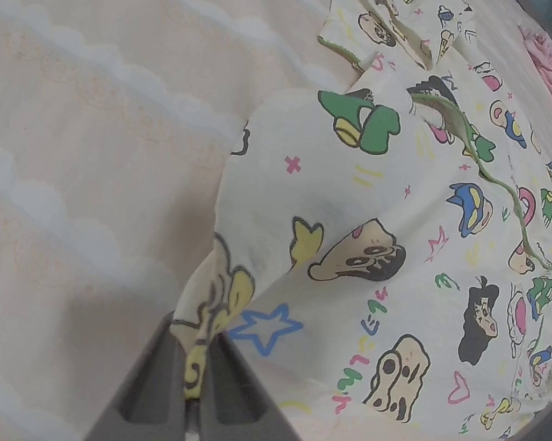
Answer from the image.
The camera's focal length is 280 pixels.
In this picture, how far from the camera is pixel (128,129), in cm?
10.8
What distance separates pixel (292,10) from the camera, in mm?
168
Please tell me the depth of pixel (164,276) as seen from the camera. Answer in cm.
10.6
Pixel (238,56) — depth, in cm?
14.3
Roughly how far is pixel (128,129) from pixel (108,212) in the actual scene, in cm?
4.0
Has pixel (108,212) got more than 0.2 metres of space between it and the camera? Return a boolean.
false
